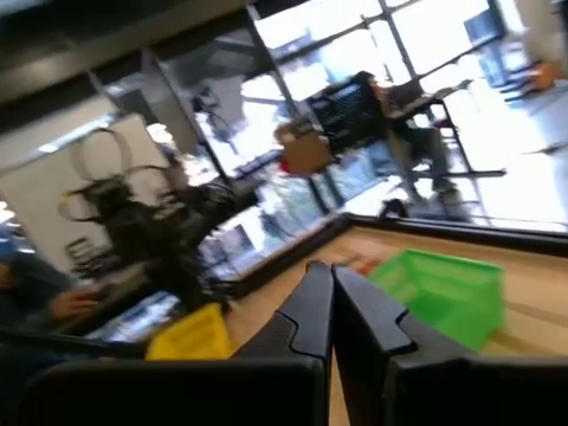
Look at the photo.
Compute the depth of point (x=441, y=45) in camera coordinates. I need it in feet. Answer in a sentence.
Answer:
I'd estimate 14.3 feet.
Is point (x=425, y=24) farther from the camera than point (x=425, y=96)?
Answer:
Yes
does the camera sit more than 10 feet from point (x=518, y=102)
Answer:
Yes
